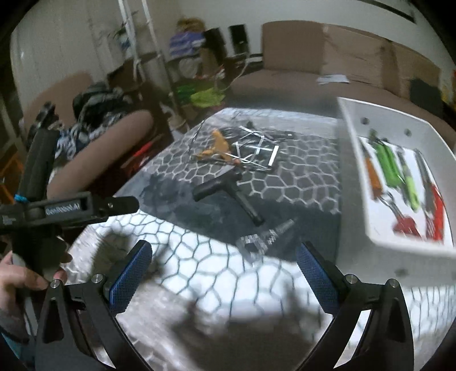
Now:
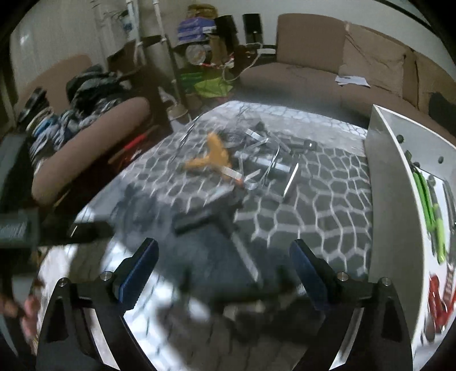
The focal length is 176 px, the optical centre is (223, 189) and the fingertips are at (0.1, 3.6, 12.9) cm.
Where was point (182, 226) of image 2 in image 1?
[200, 192]
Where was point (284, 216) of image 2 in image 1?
[271, 181]
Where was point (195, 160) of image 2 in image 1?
[204, 151]
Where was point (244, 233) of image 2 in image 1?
[244, 192]
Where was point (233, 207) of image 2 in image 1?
[235, 178]
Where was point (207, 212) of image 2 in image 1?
[218, 181]
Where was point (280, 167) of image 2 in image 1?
[267, 150]
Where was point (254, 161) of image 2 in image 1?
[247, 148]
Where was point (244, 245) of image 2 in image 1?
[246, 199]
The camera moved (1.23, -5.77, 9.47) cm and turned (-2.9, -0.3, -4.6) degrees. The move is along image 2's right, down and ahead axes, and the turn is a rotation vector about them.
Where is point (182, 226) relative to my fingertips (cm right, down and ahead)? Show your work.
In image 1: (200, 192)
Lens distortion: small
Without the rotation = (200, 192) rotated by (2.9, 0.3, 4.6) degrees = (201, 181)
Disparity in y = 181 - 226 = -45 px
Pixels from centre = 181 - 189 = -8 px
Depth = (focal length * move down - pixels from centre * move ahead) / disparity = (176 * (-5.77) - (-8) * 9.47) / (-45) = (-1015.52 - (-75.76)) / (-45) = -939.76 / (-45) = 20.9 cm
Right of the camera: about -5.1 cm
Down from the camera: about 4.5 cm
Offset = (right, down, depth) - fingertips = (-5.1, 4.5, 20.9) - (0.1, 3.6, 12.9) = (-5.2, 0.9, 8.0) cm
If I closed now, would that point be between the fingertips? no
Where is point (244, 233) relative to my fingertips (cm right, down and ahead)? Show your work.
In image 1: (244, 192)
Lens distortion: small
Without the rotation = (244, 192) rotated by (2.9, 0.3, 4.6) degrees = (245, 185)
Disparity in y = 185 - 233 = -48 px
Pixels from centre = 185 - 189 = -4 px
Depth = (focal length * move down - pixels from centre * move ahead) / disparity = (176 * (-5.77) - (-4) * 9.47) / (-48) = (-1015.52 - (-37.88)) / (-48) = -977.64 / (-48) = 20.4 cm
Right of the camera: about 2.4 cm
Down from the camera: about 5.3 cm
Offset = (right, down, depth) - fingertips = (2.4, 5.3, 20.4) - (0.1, 3.6, 12.9) = (2.3, 1.7, 7.5) cm
If I closed now, would that point be between the fingertips? no
